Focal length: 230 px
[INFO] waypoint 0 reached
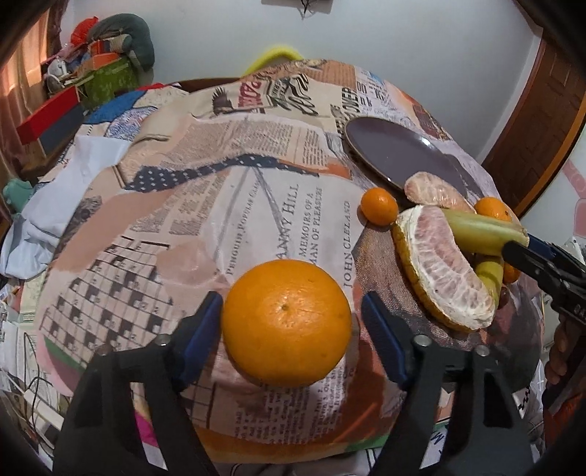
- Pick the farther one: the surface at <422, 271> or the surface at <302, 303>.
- the surface at <422, 271>
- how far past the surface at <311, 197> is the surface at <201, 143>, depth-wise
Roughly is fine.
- about 6 cm
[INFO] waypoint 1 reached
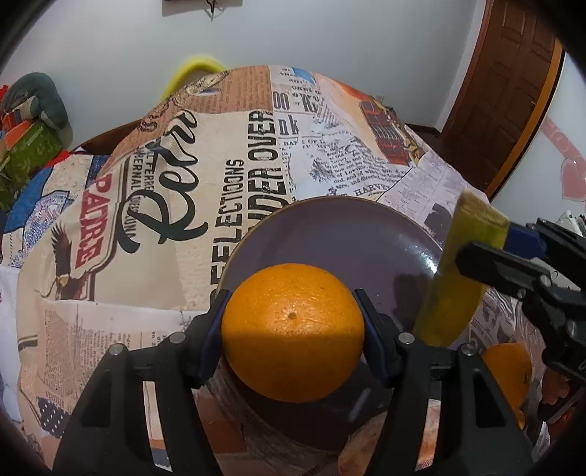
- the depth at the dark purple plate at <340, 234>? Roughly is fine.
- about 18 cm
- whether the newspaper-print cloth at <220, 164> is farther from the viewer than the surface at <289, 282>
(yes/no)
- yes
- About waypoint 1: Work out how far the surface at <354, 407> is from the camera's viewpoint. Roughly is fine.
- about 10 cm
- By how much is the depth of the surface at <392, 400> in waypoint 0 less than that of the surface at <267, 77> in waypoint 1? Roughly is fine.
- 29 cm
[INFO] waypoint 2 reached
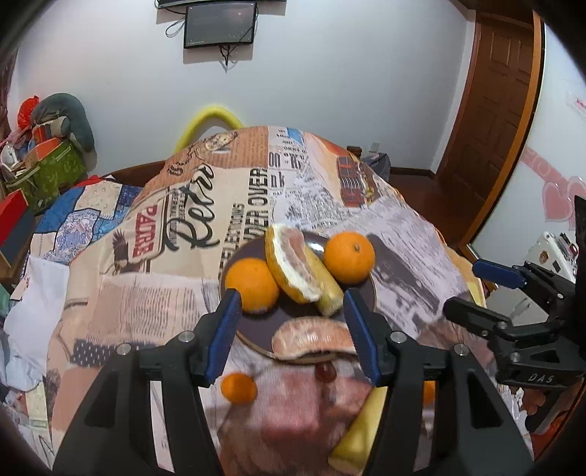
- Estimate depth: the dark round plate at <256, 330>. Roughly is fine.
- about 23 cm
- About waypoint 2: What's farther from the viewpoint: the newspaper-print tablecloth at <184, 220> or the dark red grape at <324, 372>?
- the newspaper-print tablecloth
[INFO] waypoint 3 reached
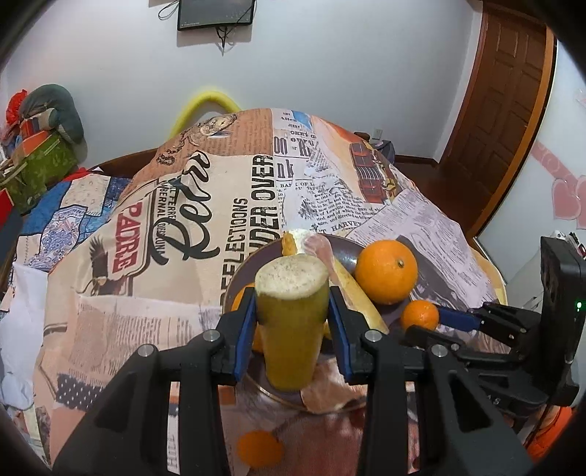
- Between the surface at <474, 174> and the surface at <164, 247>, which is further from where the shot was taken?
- the surface at <474, 174>
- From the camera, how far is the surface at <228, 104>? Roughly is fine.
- about 113 cm
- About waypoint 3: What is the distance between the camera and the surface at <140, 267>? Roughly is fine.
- about 22 cm
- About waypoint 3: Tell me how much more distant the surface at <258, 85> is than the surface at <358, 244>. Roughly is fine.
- about 85 cm
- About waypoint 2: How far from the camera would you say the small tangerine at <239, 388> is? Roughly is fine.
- about 16 cm
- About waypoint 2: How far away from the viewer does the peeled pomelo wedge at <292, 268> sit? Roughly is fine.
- about 23 cm
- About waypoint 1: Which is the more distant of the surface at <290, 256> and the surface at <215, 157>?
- the surface at <215, 157>
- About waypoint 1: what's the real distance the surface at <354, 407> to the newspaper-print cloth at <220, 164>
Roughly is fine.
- about 29 cm
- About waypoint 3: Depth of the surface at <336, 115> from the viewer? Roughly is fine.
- about 142 cm
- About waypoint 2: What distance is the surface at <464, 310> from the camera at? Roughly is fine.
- about 11 cm
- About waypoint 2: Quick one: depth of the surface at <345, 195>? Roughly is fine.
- about 48 cm
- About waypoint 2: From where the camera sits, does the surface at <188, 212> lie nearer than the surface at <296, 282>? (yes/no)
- no
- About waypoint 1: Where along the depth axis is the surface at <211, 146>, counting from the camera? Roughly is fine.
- about 29 cm
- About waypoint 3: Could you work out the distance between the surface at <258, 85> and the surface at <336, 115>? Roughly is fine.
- about 60 cm
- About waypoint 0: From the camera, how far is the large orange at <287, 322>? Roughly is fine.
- about 8 cm
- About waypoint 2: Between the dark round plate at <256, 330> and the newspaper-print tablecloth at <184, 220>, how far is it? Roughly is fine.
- about 26 cm
